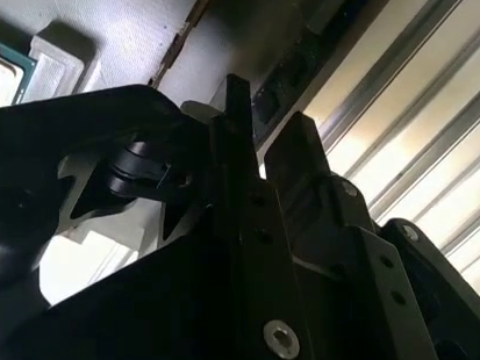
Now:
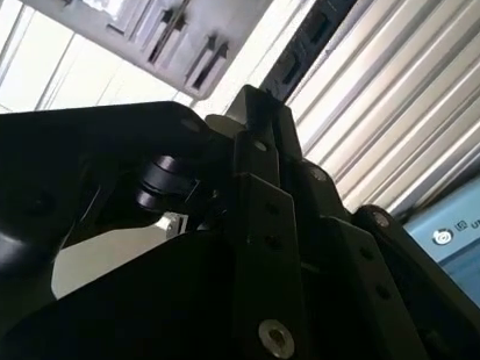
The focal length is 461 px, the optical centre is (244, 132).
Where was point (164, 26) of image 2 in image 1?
hidden
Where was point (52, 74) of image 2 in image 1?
out of view
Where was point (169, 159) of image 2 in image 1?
moved
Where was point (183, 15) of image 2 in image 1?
hidden
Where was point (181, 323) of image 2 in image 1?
on the gripper
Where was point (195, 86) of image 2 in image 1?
hidden
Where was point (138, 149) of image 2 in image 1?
on the gripper
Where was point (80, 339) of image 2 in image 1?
on the gripper
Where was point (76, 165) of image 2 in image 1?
on the gripper
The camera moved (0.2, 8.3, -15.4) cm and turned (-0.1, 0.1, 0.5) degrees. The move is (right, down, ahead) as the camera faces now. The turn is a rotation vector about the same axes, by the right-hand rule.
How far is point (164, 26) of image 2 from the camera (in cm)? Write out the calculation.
Match in image 1: hidden, so can't triangulate
Depth by eye ≈ 31.9 cm
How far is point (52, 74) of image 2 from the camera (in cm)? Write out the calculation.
Match in image 1: out of view, so can't triangulate
Depth by eye ≈ 35.1 cm
